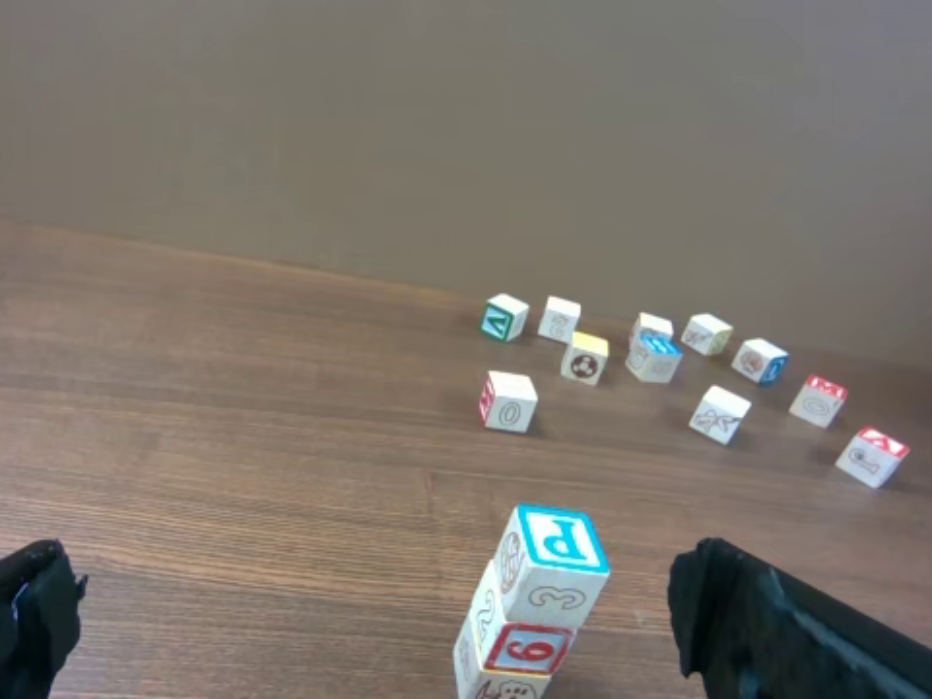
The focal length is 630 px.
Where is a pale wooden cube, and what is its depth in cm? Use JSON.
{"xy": [721, 410], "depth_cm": 47.2}
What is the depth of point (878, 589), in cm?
37.1
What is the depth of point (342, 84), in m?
0.539
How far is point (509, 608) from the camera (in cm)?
22.7
